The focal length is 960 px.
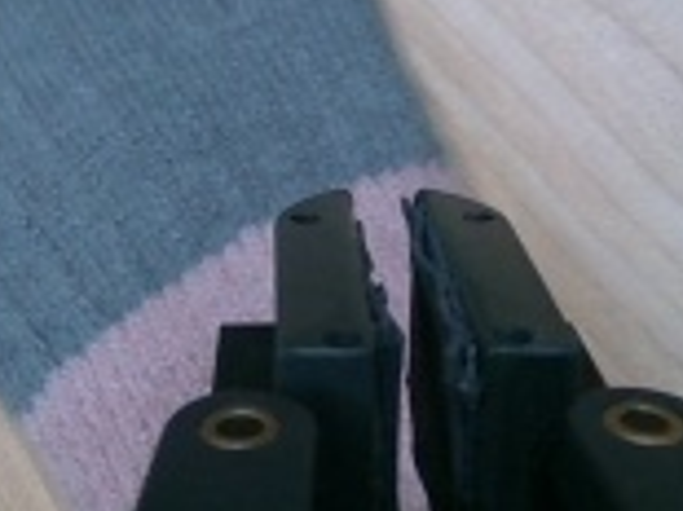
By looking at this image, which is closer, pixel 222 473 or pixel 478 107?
pixel 222 473

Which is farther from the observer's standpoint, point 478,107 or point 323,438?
point 478,107

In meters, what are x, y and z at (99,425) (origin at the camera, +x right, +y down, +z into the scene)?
(-0.043, 0.030, 0.170)

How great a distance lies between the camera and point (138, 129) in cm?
18.0

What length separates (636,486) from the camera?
64 millimetres

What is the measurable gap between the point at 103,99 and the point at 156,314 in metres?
0.044

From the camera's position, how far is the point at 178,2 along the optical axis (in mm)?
185

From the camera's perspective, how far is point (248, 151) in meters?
0.177

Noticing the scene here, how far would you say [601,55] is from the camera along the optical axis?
17.7cm

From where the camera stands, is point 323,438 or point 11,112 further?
point 11,112

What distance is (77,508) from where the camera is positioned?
0.553 feet

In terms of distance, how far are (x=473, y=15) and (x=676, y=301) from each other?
6.4 cm

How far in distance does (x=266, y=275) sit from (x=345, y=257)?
8.1 cm

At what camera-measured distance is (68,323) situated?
17.5cm

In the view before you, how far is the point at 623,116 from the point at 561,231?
24 mm

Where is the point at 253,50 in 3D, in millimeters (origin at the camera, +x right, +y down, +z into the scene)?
(-17, -39, 181)

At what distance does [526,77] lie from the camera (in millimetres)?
178

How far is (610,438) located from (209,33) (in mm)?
134

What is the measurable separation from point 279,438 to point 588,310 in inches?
4.30

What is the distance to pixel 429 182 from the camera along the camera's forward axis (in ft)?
0.569

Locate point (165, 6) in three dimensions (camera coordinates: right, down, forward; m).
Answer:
(-0.035, -0.049, 0.185)
